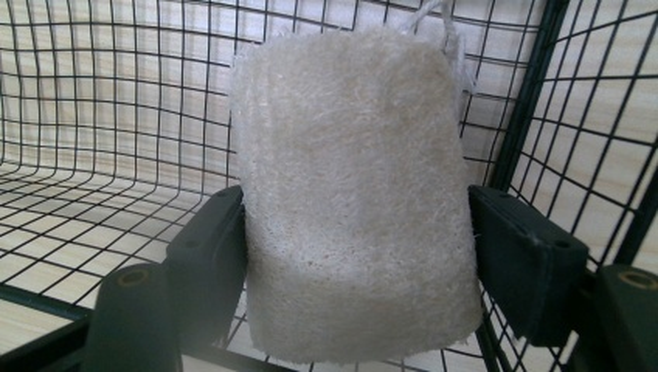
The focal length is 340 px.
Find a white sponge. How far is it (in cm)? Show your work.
Pixel: (363, 292)
Opposite edges: (246, 205), (465, 185)
Apparent size = √((465 − 246)² + (205 − 185)²) = 220 px
Physical size ≈ 5.4 cm
Depth = focal length × physical size / apparent size = 340 × 5.4 / 220 = 8.3 cm
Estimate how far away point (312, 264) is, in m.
0.077
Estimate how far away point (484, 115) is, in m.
0.135
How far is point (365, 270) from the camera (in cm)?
7.6
